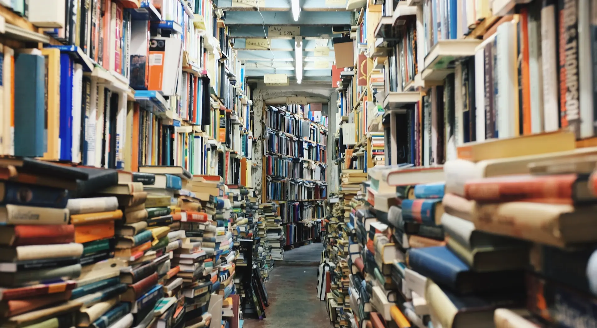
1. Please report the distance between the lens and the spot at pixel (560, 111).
1126 millimetres
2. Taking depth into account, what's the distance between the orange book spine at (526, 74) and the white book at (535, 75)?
29 millimetres
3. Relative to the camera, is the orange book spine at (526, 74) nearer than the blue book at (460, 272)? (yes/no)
No
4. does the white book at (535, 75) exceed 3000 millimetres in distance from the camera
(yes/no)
No
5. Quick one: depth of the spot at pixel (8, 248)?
1191 millimetres
